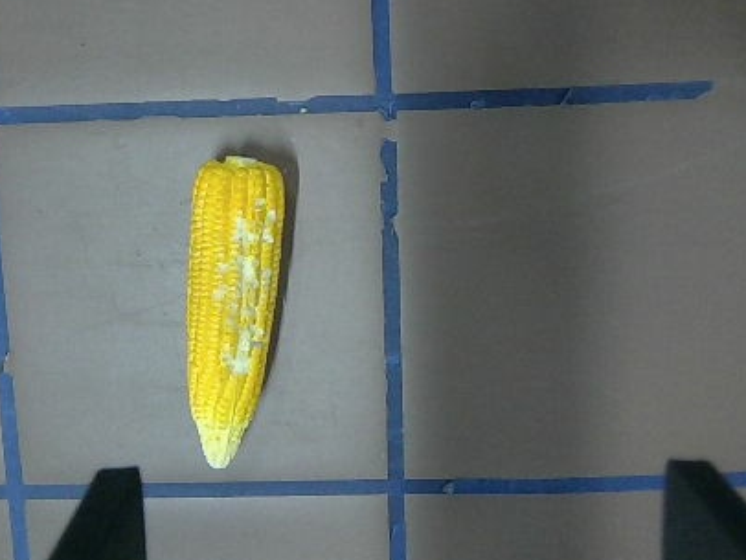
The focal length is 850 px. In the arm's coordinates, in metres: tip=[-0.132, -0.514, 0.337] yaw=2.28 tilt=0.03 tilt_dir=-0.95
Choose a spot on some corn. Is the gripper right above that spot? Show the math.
Corn: at (237, 204)
Going straight down, the gripper lands at: (374, 213)
Offset right in the picture ≈ -0.073 m
Offset up in the picture ≈ 0.013 m
Picture right, in the arm's axes = (cos(yaw), sin(yaw)) = (cos(2.28), sin(2.28)) = (-0.651, 0.759)
Picture up, in the arm's axes = (-sin(yaw), cos(yaw)) = (-0.759, -0.651)
Move = offset right * picture right + offset up * picture up = -0.073 * (-0.651, 0.759) + 0.013 * (-0.759, -0.651) = (0.038, -0.064) m
Goal = tip + move = (-0.132, -0.514) + (0.038, -0.064) = (-0.094, -0.578) m
Length of the move = sqrt(0.038^2 + (-0.064)^2) = 0.074 m
Lined up (within 0.02 m)? 0.074 >= 0.02, so no
